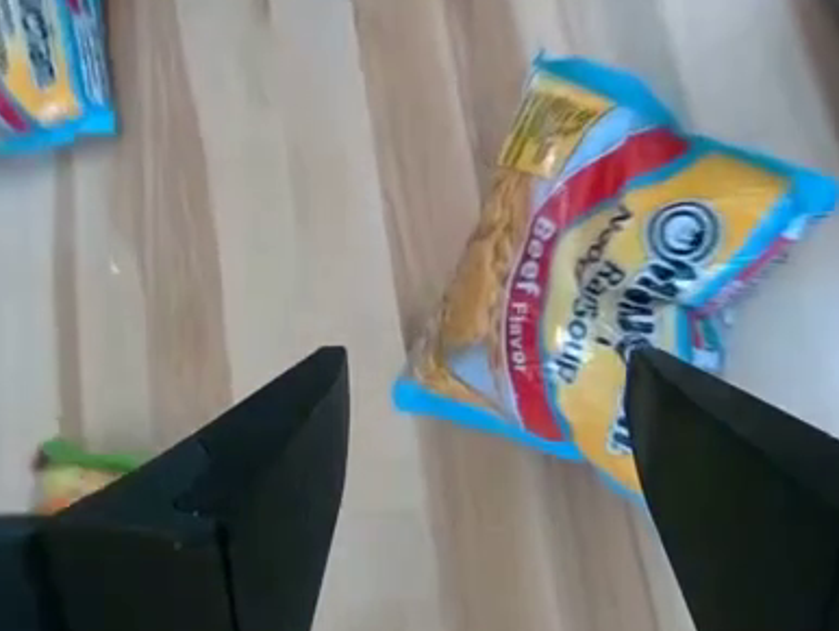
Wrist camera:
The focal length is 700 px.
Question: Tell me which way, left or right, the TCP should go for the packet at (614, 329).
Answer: Right

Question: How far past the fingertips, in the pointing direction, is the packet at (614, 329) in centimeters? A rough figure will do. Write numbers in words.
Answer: Ten centimetres

